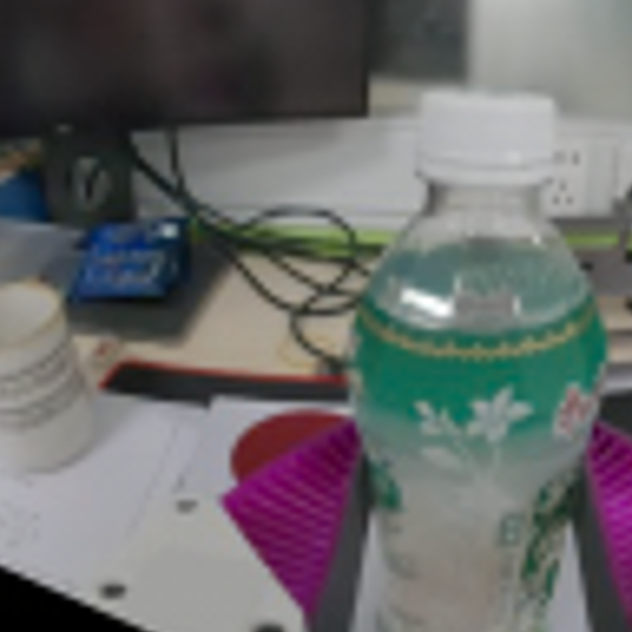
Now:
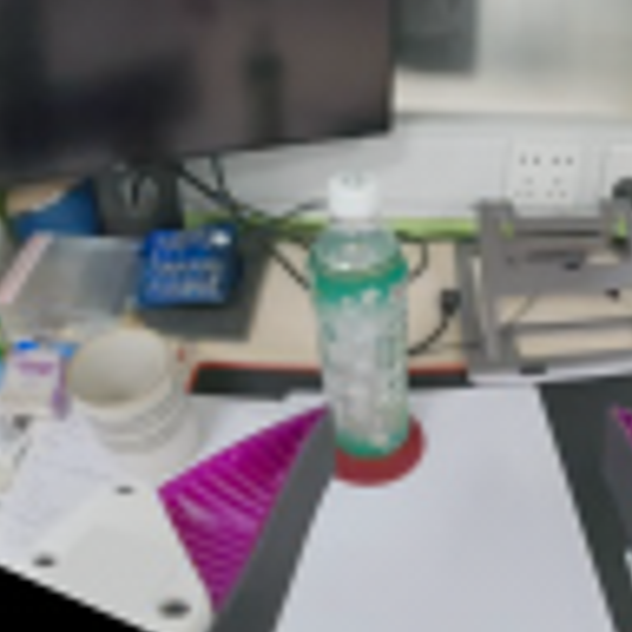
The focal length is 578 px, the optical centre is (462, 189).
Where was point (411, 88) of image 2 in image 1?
[396, 87]
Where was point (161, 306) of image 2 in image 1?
[92, 299]
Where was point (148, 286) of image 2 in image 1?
[82, 278]
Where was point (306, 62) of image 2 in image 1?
[275, 26]
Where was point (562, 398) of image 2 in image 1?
hidden
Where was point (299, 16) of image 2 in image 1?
out of view
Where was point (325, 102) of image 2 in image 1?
[295, 73]
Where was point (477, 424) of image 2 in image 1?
hidden
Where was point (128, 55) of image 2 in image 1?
[86, 6]
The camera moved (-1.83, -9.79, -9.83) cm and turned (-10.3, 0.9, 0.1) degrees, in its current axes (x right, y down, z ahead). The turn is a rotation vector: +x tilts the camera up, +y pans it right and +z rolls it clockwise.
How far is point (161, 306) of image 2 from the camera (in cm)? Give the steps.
Match in image 1: (92, 299)
Lens distortion: too large to triangulate
Depth ≈ 52.0 cm
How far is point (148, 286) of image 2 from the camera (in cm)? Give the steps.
Match in image 1: (82, 278)
Lens distortion: too large to triangulate
Depth ≈ 52.4 cm
